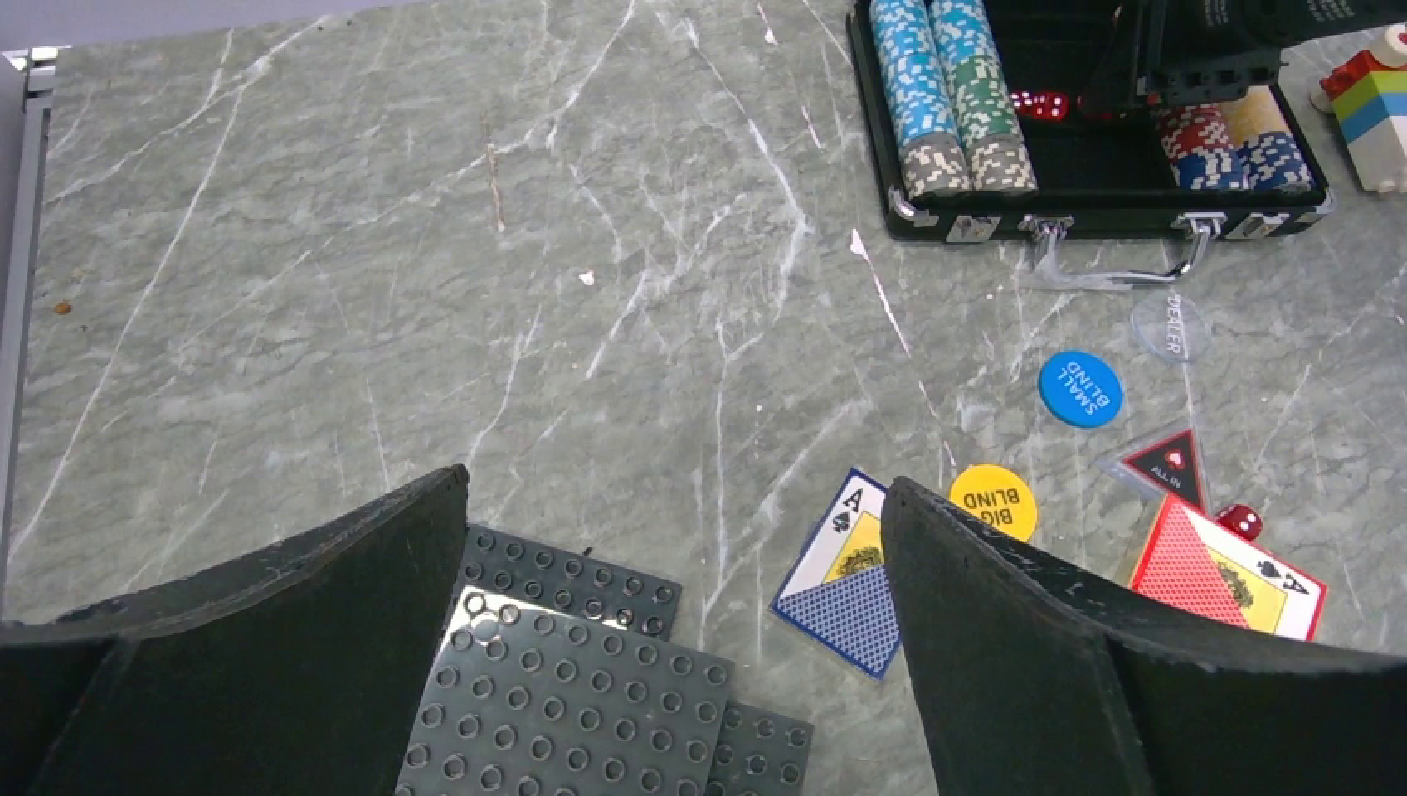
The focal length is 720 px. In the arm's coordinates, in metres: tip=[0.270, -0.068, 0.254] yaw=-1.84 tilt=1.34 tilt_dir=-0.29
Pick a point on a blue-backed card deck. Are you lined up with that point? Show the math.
Blue-backed card deck: at (833, 601)
Where the gripper would land, going straight down: (660, 638)
Error right in the picture ≈ 0.086 m
Error up in the picture ≈ 0.018 m
Picture right, in the arm's axes = (cos(yaw), sin(yaw)) = (cos(-1.84), sin(-1.84)) = (-0.266, -0.964)
Picture up, in the arm's axes = (-sin(yaw), cos(yaw)) = (0.964, -0.266)
Move = error right × picture right + error up × picture up = 0.086 × (-0.266, -0.964) + 0.018 × (0.964, -0.266) = (-0.006, -0.088) m
Target = tip + move = (0.270, -0.068) + (-0.006, -0.088) = (0.264, -0.156) m
Distance to move = √((-0.006)² + (-0.088)²) = 0.088 m
Lined up (within 0.02 m)? 0.088 ≥ 0.02, so no
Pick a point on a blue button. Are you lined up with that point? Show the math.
Blue button: at (1082, 390)
Where the gripper would land, going straight down: (660, 638)
Error right in the picture ≈ 0.253 m
Error up in the picture ≈ 0.148 m
Picture right, in the arm's axes = (cos(yaw), sin(yaw)) = (cos(-1.84), sin(-1.84)) = (-0.266, -0.964)
Picture up, in the arm's axes = (-sin(yaw), cos(yaw)) = (0.964, -0.266)
Move = error right × picture right + error up × picture up = 0.253 × (-0.266, -0.964) + 0.148 × (0.964, -0.266) = (0.075, -0.283) m
Target = tip + move = (0.270, -0.068) + (0.075, -0.283) = (0.345, -0.351) m
Distance to move = √(0.075² + (-0.283)²) = 0.293 m
Lined up (within 0.02 m)? 0.293 ≥ 0.02, so no
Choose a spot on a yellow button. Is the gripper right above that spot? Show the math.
Yellow button: at (989, 490)
Where the gripper would land, going straight down: (660, 638)
Error right in the picture ≈ 0.185 m
Error up in the picture ≈ 0.083 m
Picture right, in the arm's axes = (cos(yaw), sin(yaw)) = (cos(-1.84), sin(-1.84)) = (-0.266, -0.964)
Picture up, in the arm's axes = (-sin(yaw), cos(yaw)) = (0.964, -0.266)
Move = error right × picture right + error up × picture up = 0.185 × (-0.266, -0.964) + 0.083 × (0.964, -0.266) = (0.031, -0.200) m
Target = tip + move = (0.270, -0.068) + (0.031, -0.200) = (0.301, -0.268) m
Distance to move = √(0.031² + (-0.200)²) = 0.202 m
Lined up (within 0.02 m)? 0.202 ≥ 0.02, so no
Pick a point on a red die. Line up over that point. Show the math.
Red die: at (1238, 518)
Where the gripper would land, going straight down: (660, 638)
Error right in the picture ≈ 0.320 m
Error up in the picture ≈ 0.066 m
Picture right, in the arm's axes = (cos(yaw), sin(yaw)) = (cos(-1.84), sin(-1.84)) = (-0.266, -0.964)
Picture up, in the arm's axes = (-sin(yaw), cos(yaw)) = (0.964, -0.266)
Move = error right × picture right + error up × picture up = 0.320 × (-0.266, -0.964) + 0.066 × (0.964, -0.266) = (-0.021, -0.326) m
Target = tip + move = (0.270, -0.068) + (-0.021, -0.326) = (0.249, -0.394) m
Distance to move = √((-0.021)² + (-0.326)²) = 0.327 m
Lined up before moving (within 0.02 m)? 0.327 ≥ 0.02, so no
